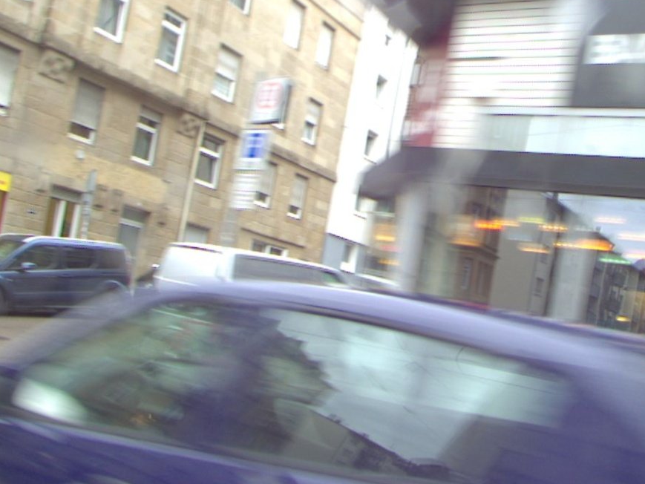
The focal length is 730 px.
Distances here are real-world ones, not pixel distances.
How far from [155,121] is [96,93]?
2386 millimetres

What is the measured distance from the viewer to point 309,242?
32664mm

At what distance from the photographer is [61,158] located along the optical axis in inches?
890

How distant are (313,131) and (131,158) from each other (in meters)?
10.2

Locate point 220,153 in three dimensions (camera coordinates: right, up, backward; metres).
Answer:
(-3.74, 3.15, -28.14)

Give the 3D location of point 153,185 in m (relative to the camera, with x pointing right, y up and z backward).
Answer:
(-5.63, 1.78, -25.40)

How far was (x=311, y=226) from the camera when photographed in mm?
32736

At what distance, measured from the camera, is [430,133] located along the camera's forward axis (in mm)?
7736

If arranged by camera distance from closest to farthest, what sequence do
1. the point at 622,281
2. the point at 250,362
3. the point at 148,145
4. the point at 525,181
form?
1. the point at 250,362
2. the point at 525,181
3. the point at 622,281
4. the point at 148,145

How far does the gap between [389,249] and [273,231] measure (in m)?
6.52

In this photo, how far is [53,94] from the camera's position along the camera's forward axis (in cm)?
2214

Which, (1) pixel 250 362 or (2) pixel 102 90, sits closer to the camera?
(1) pixel 250 362

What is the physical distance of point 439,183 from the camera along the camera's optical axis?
22.6 ft

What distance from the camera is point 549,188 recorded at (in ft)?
20.6

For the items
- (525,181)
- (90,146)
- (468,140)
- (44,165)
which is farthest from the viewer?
(90,146)

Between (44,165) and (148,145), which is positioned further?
(148,145)

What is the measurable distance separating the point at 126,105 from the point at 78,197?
10.8 ft

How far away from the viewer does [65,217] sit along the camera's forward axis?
2589cm

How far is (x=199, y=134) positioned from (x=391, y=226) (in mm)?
7536

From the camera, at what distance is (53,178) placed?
73.6ft

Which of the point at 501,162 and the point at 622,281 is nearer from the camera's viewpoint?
the point at 501,162

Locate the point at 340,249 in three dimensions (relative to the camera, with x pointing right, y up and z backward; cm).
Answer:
(89, -34, -3441)

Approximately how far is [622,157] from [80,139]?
19.8 m
